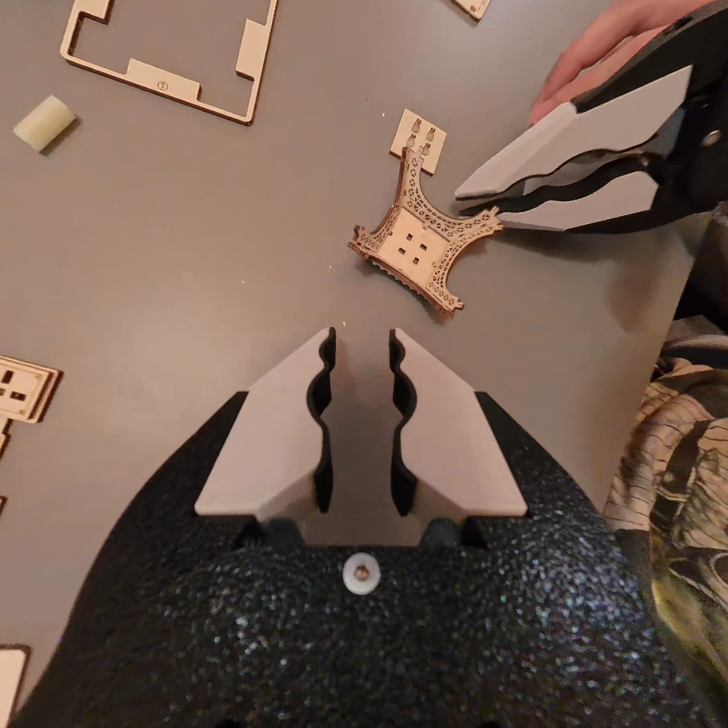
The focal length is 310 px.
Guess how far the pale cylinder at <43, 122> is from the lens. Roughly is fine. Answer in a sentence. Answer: By my estimate, the pale cylinder at <43, 122> is 14 centimeters from the camera.
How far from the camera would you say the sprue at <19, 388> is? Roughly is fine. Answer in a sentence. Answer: The depth at the sprue at <19, 388> is 13 centimeters.
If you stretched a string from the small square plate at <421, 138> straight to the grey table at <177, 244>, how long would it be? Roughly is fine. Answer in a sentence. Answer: Between the small square plate at <421, 138> and the grey table at <177, 244>, the distance is 16 centimeters.
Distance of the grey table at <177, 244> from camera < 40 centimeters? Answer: yep
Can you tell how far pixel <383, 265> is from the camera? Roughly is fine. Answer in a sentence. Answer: Looking through the camera, pixel <383, 265> is about 18 centimeters away.
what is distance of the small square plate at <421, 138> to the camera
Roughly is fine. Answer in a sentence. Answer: From where the picture was taken, the small square plate at <421, 138> is about 20 centimeters away.
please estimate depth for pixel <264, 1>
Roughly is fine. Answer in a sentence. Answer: The z-distance from the camera to pixel <264, 1> is 18 centimeters.
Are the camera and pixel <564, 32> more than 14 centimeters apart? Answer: yep
